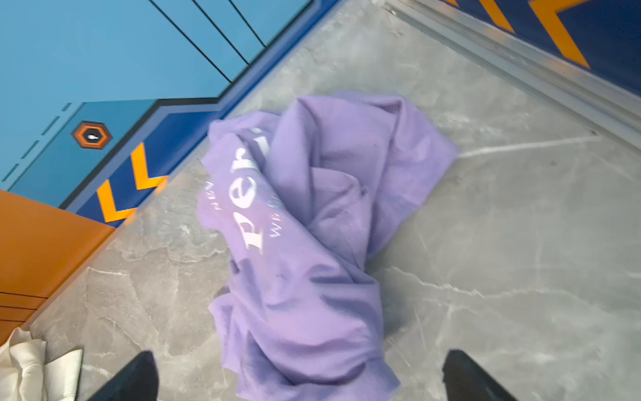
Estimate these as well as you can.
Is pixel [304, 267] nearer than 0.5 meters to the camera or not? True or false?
true

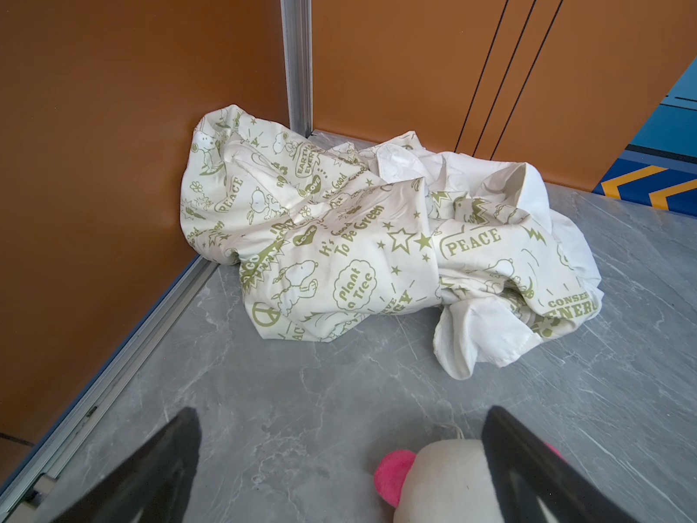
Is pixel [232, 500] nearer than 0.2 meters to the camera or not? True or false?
false

